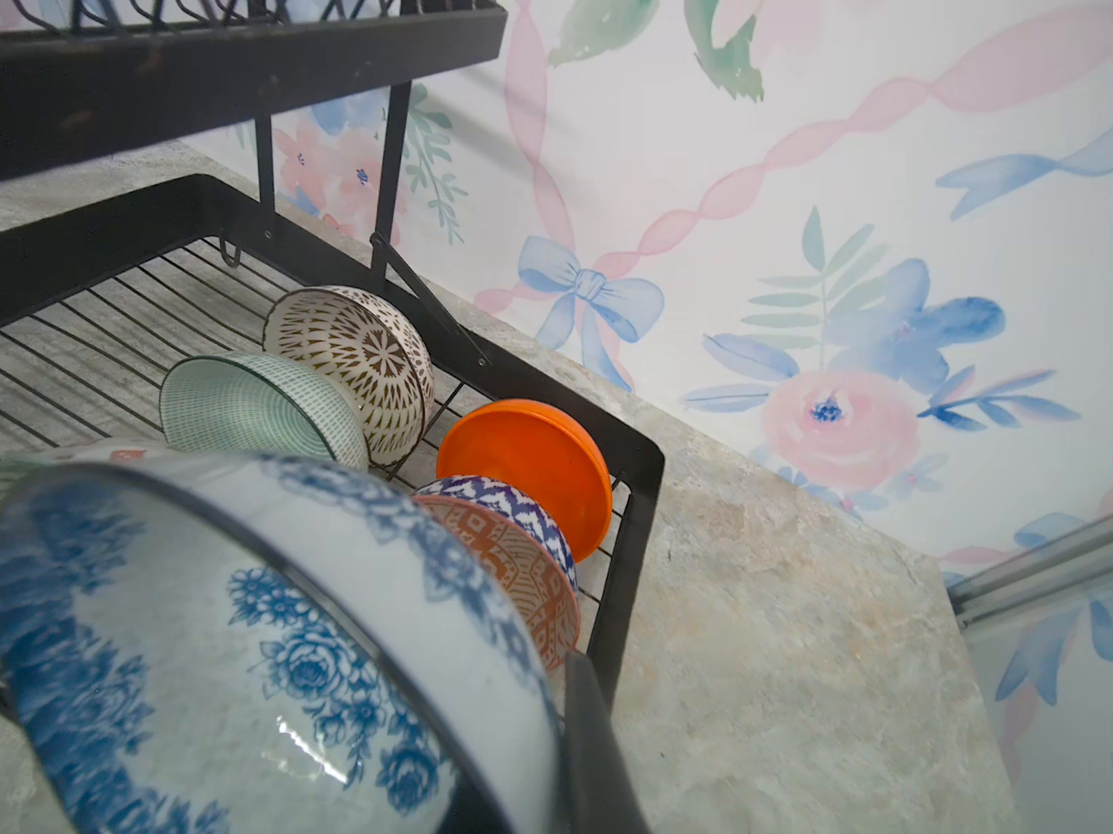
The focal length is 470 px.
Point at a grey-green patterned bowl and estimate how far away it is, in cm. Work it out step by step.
Location: (238, 402)
Edge pixels: (160, 395), (357, 417)
Span in the image = sqrt((357 - 160)**2 + (417 - 395)**2) = 198 px
Physical span ~ 10.9 cm
Depth = focal length * physical span / span in the image = 470 * 10.9 / 198 = 25.9 cm
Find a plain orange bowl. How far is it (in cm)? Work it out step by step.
Location: (517, 442)
Edge pixels: (459, 420), (611, 512)
Span in the image = sqrt((611 - 459)**2 + (512 - 420)**2) = 178 px
Physical span ~ 10.4 cm
Depth = focal length * physical span / span in the image = 470 * 10.4 / 178 = 27.5 cm
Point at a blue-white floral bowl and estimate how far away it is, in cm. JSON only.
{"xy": [220, 706], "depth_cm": 11.8}
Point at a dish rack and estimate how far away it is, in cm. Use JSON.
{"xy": [57, 311], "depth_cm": 32.1}
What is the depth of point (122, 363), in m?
0.311
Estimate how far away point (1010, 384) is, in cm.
37.8
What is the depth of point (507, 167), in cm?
40.6
